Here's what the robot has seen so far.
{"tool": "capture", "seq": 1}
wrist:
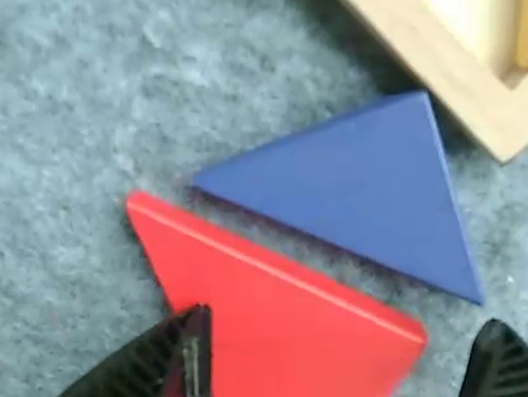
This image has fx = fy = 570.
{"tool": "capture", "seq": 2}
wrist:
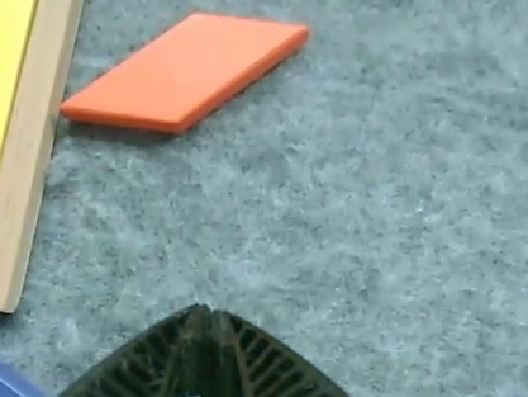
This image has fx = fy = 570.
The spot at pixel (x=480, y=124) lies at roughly 17.1 cm from the camera.
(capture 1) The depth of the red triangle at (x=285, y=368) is 12.1 cm.
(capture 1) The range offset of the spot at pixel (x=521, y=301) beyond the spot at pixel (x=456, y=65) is 2.3 cm.
